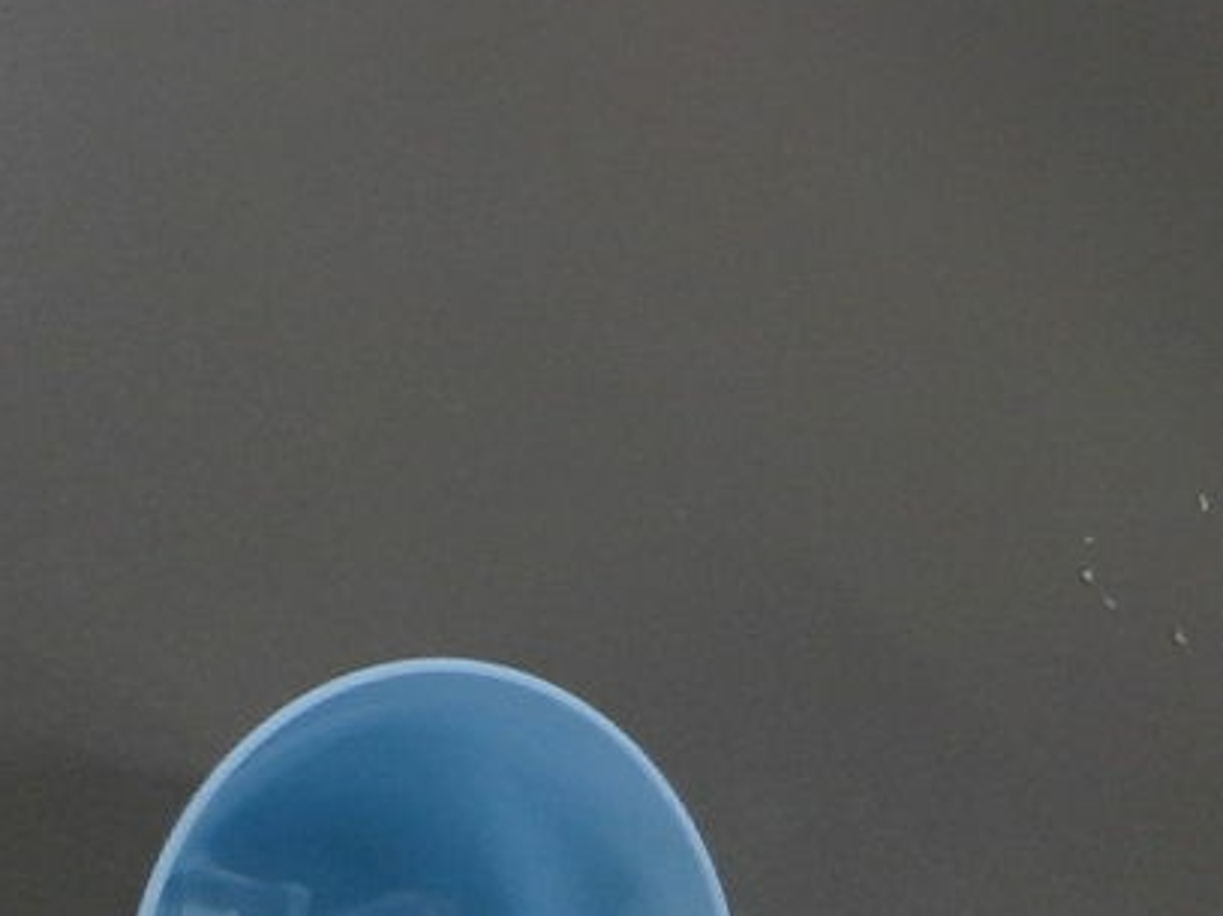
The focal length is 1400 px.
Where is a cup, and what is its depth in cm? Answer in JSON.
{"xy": [458, 806], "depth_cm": 21.2}
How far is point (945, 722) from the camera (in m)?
0.29
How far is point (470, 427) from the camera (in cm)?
28.9
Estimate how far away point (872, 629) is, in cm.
29.8
